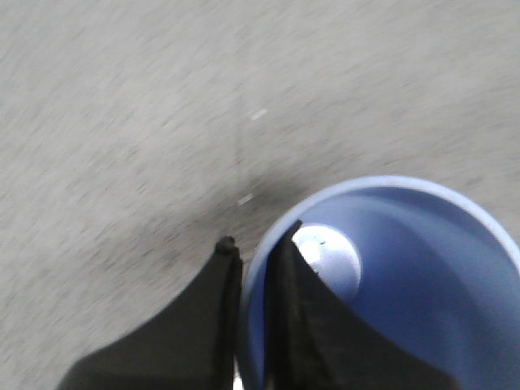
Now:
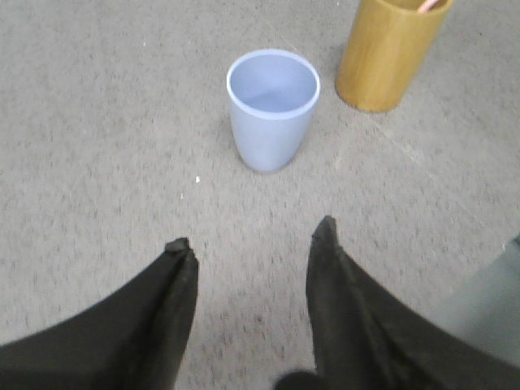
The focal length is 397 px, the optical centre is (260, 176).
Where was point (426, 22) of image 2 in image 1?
out of view
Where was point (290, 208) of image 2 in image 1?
out of view
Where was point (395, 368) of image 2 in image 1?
on the gripper
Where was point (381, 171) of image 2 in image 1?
out of view
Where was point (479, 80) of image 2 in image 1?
out of view
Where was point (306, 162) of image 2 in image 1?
out of view
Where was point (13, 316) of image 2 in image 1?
out of view
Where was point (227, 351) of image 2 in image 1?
out of view
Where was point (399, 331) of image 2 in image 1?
on the gripper
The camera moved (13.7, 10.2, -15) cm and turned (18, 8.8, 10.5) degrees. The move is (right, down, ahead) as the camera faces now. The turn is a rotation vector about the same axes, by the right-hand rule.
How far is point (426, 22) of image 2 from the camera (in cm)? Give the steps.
Same point in image 1: out of view, so can't triangulate
Depth ~ 36.1 cm
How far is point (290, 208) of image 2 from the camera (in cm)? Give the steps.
Same point in image 1: out of view, so can't triangulate
Depth ~ 38.9 cm
